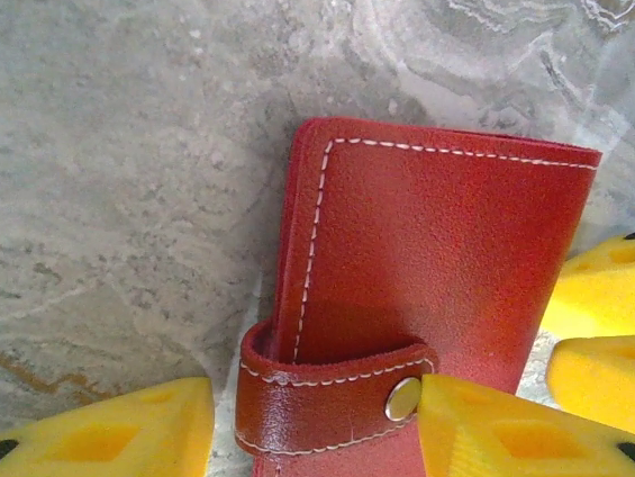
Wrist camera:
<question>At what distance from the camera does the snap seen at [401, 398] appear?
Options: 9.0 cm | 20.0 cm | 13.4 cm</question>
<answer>9.0 cm</answer>
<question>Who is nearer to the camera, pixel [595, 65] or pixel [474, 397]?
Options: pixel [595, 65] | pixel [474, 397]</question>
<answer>pixel [474, 397]</answer>
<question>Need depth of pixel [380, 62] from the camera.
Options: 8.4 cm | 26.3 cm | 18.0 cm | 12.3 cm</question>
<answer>8.4 cm</answer>
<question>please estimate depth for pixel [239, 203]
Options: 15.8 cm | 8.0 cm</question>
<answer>8.0 cm</answer>
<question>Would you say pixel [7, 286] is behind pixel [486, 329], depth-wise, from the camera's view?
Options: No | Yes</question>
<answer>No</answer>
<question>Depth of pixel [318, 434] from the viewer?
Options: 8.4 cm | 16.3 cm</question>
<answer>8.4 cm</answer>
